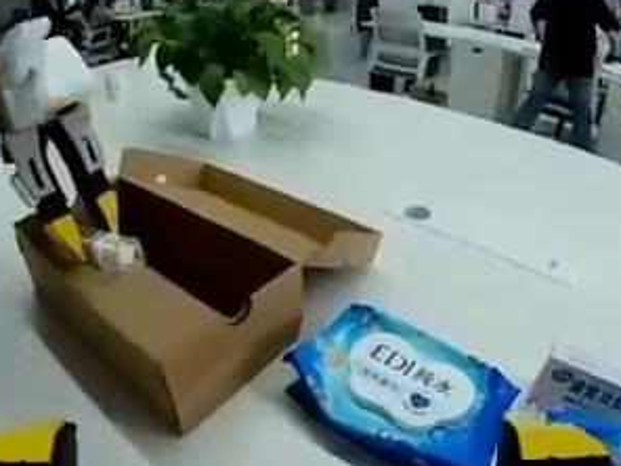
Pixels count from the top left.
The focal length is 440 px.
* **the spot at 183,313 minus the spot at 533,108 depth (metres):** -2.130
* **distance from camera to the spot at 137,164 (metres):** 0.539
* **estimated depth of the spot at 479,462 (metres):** 0.266
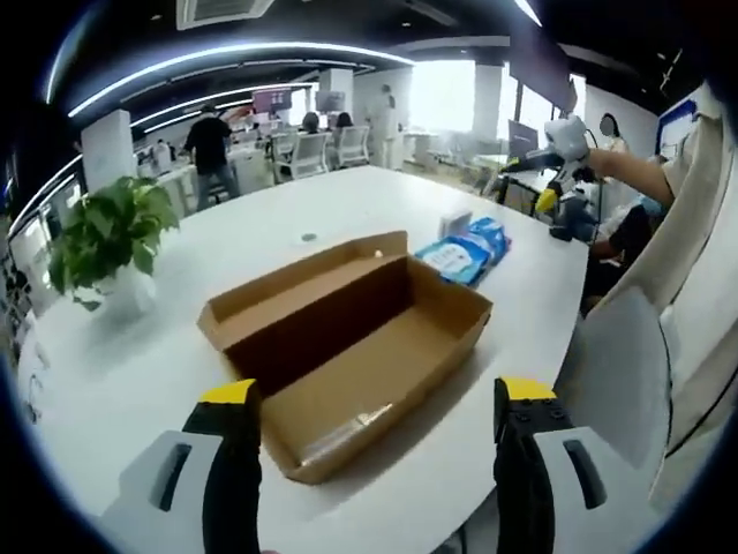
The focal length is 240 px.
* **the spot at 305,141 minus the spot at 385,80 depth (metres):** -2.410
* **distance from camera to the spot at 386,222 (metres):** 0.668
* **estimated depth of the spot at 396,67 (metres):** 4.320
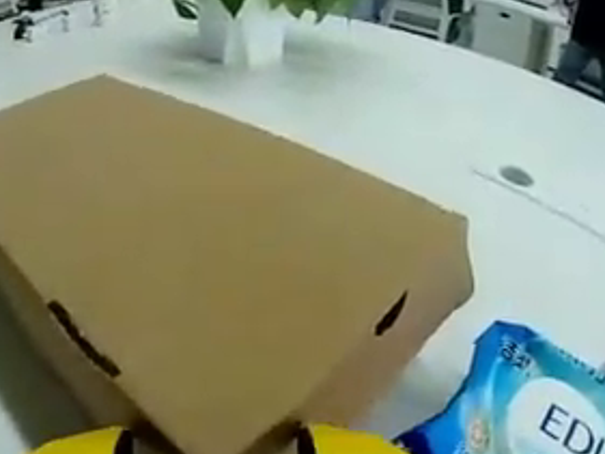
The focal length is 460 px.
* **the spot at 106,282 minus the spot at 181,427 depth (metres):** 0.036
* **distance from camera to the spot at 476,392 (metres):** 0.175
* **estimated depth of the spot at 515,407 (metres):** 0.176
